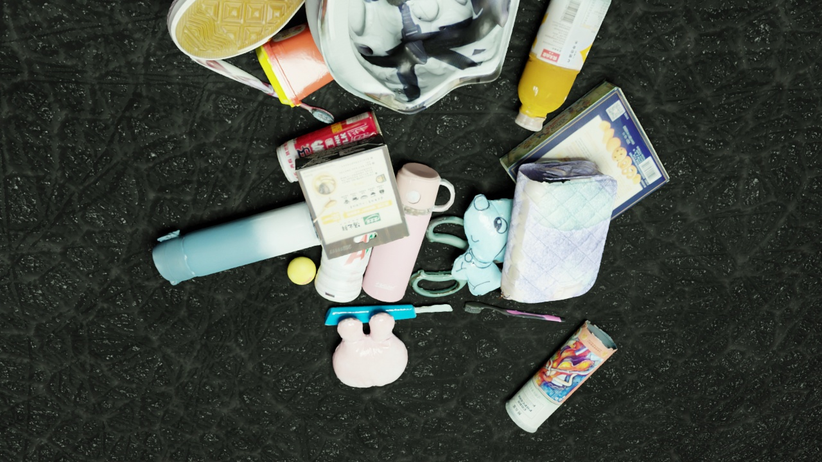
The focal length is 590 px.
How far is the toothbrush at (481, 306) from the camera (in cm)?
97.8
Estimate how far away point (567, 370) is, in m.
0.99
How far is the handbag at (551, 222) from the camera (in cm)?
80.9
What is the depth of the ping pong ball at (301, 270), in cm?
84.8
